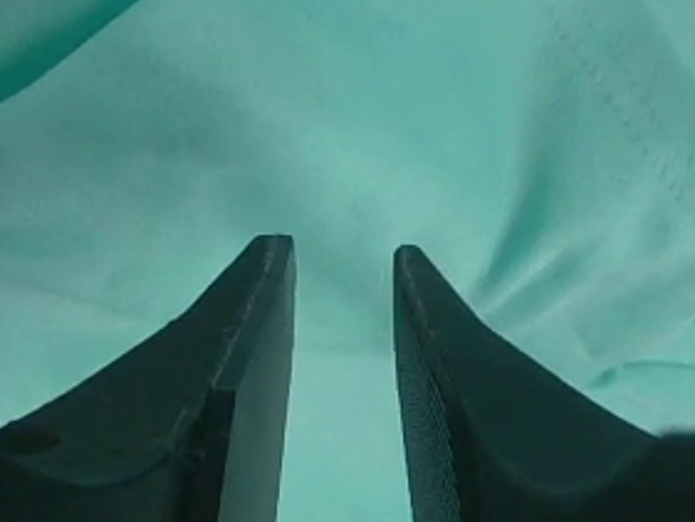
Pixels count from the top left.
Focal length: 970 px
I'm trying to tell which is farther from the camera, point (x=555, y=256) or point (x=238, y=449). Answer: Point (x=555, y=256), it's more distant.
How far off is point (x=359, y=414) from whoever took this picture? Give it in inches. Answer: That's 9.8 inches.
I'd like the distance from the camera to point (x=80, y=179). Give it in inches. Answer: 6.7 inches or so.
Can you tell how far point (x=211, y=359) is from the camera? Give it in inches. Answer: 3.7 inches, roughly.
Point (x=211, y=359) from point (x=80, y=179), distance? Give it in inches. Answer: Around 3.3 inches.
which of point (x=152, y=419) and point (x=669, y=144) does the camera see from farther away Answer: Point (x=669, y=144) sits farther back.
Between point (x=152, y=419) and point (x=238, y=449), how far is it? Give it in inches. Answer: Roughly 0.3 inches.
